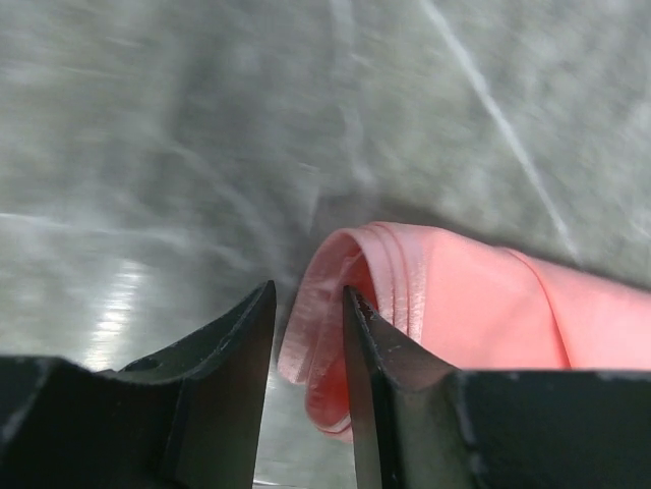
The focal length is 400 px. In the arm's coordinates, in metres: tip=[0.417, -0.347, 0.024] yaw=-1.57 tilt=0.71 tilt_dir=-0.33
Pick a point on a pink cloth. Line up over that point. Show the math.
Pink cloth: at (484, 306)
Where the gripper would land: (307, 292)
Offset right in the image ≈ 0.076 m
Offset up in the image ≈ -0.010 m
Image right, in the arm's axes = (cos(yaw), sin(yaw)) = (cos(-1.57), sin(-1.57)) = (0.001, -1.000)
Image up, in the arm's axes = (-sin(yaw), cos(yaw)) = (1.000, 0.001)
Move = offset right × image right + offset up × image up = 0.076 × (0.001, -1.000) + (-0.010) × (1.000, 0.001) = (-0.010, -0.076) m
Goal = tip + move = (0.417, -0.347) + (-0.010, -0.076) = (0.407, -0.423) m
Length of the move = √((-0.010)² + (-0.076)²) = 0.077 m
Already lined up (within 0.02 m)? 0.077 ≥ 0.02, so no
